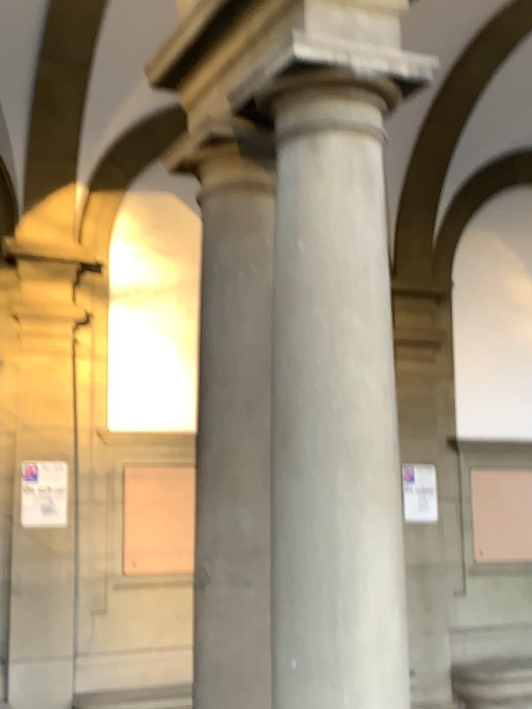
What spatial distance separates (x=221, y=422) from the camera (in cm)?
374

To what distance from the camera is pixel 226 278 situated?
3809 millimetres

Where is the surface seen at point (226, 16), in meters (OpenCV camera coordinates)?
(-0.14, -1.19, 3.69)

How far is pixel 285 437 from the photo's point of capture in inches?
124

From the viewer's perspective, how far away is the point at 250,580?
141 inches

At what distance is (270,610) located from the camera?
334cm

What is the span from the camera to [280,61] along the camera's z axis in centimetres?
326

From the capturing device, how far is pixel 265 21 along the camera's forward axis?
340 centimetres

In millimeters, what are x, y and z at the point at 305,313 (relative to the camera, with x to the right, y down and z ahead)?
(119, -124, 3166)

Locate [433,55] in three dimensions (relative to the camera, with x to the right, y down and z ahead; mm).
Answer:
(548, -974, 3427)

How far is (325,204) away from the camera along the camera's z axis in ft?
10.6

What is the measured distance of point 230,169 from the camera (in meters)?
3.85
